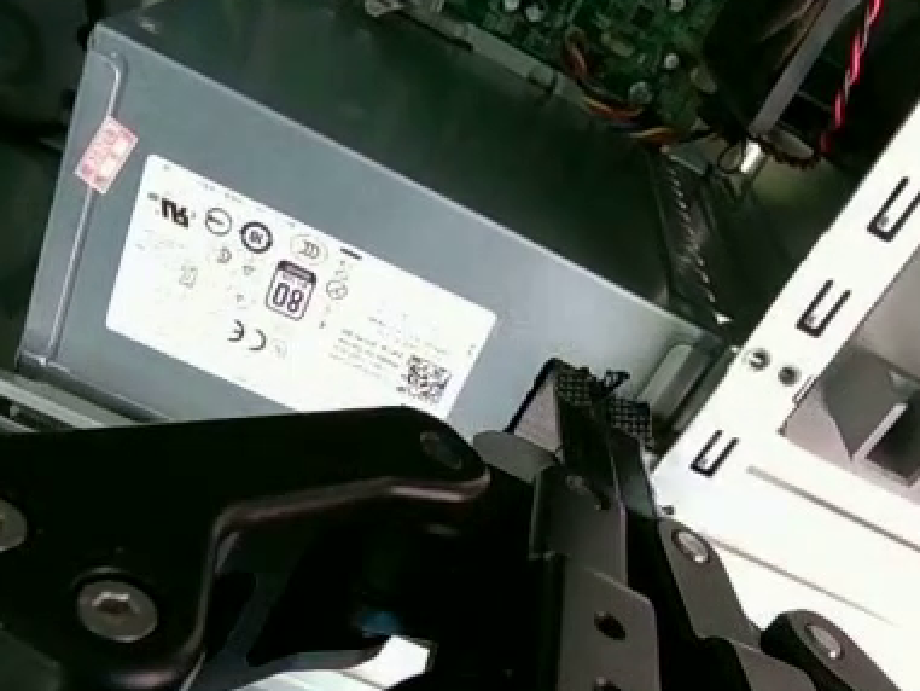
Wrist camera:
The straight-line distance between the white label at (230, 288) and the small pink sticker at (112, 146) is 4cm.
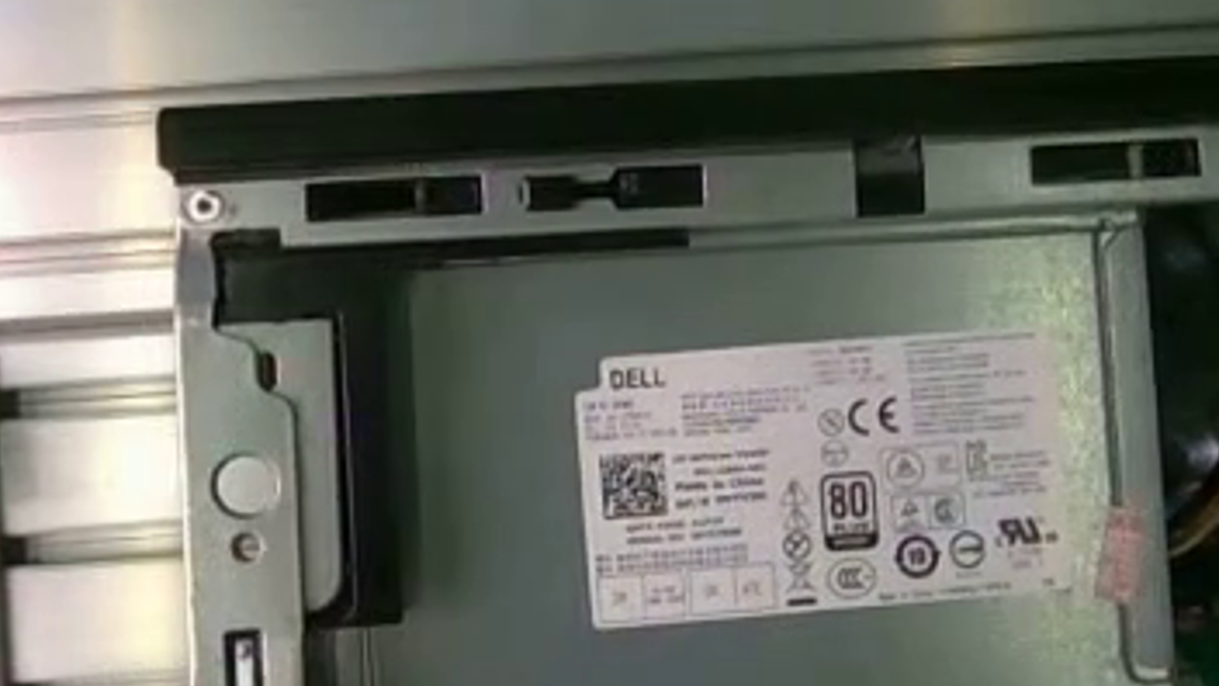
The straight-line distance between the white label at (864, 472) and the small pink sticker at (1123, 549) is 4cm.
